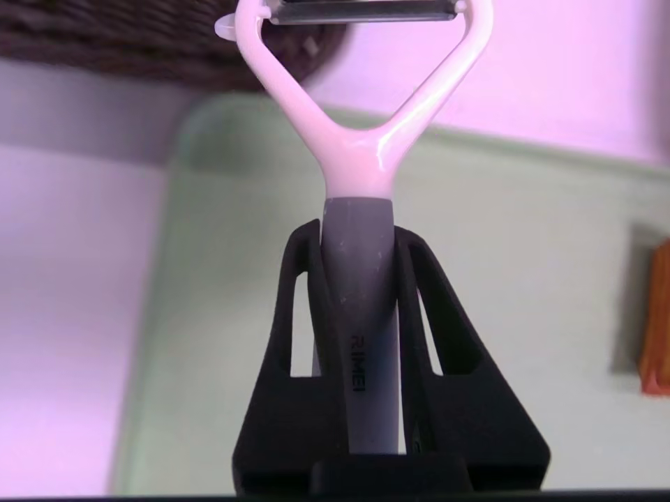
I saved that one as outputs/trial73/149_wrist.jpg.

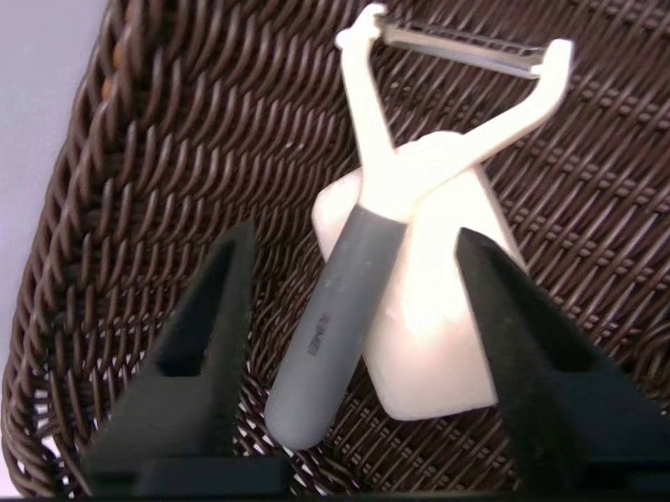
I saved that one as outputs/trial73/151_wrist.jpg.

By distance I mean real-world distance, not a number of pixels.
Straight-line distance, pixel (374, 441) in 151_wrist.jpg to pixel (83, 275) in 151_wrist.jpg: 0.133 meters.
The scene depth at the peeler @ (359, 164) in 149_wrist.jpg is 0.116 meters.
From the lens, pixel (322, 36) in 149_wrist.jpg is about 0.236 meters away.
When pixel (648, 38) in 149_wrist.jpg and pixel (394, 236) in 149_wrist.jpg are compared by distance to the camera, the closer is pixel (394, 236) in 149_wrist.jpg.
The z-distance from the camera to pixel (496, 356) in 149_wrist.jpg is 0.254 meters.
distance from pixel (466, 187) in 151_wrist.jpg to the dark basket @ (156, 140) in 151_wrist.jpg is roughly 0.090 meters
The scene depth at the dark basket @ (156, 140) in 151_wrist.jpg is 0.126 meters.
